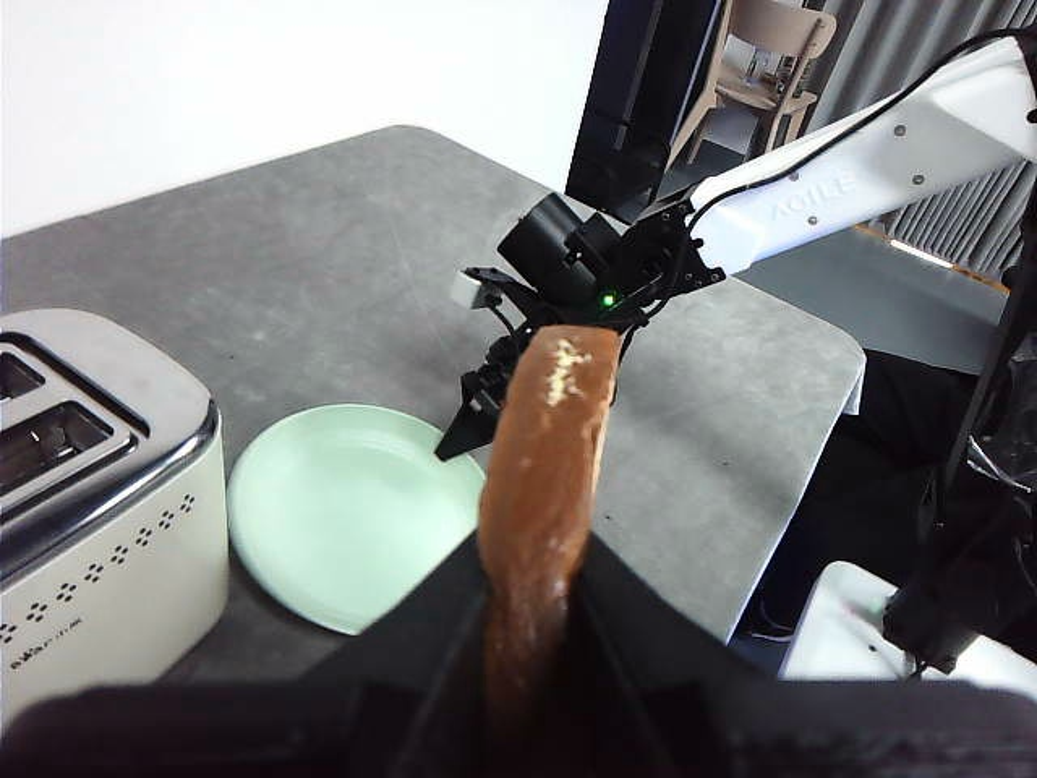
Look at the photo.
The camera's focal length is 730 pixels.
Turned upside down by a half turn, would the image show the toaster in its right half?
Yes
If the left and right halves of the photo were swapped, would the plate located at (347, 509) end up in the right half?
Yes
